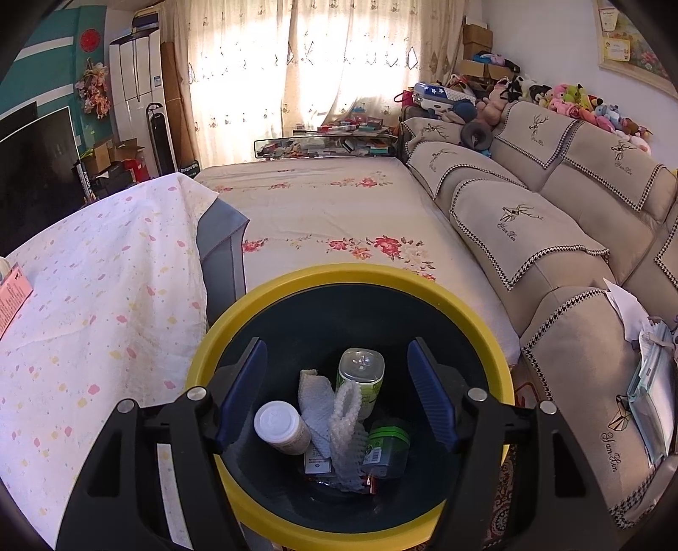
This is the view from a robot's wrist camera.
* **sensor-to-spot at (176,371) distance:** 6.7 in.
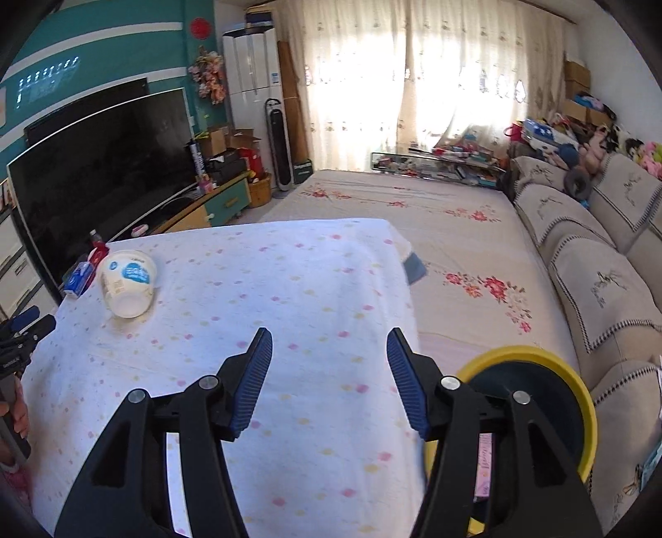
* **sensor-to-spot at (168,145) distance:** 57.9 in.
